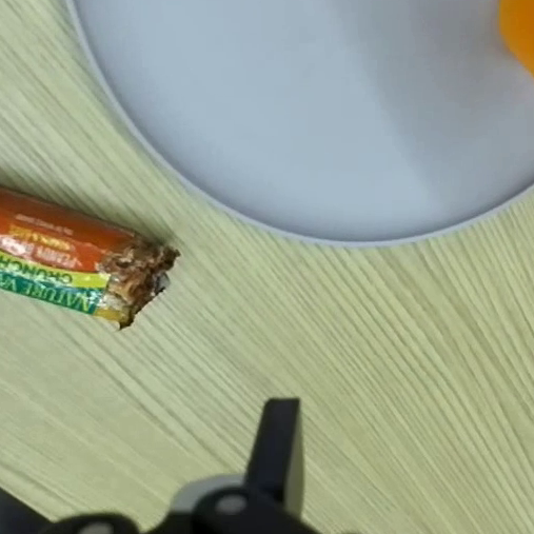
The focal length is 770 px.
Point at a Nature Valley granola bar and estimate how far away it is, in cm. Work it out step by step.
Position in the image: (20, 242)
Opposite edges: (4, 289), (35, 198)
Span in the image = √((35 − 4)² + (289 − 198)²) = 96 px
Actual span ≈ 4.3 cm
Distance = focal length × actual span ÷ span in the image = 770 × 4.3 ÷ 96 = 34.5 cm
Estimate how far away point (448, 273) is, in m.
0.43
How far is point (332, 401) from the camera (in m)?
0.46
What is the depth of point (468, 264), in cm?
42.8
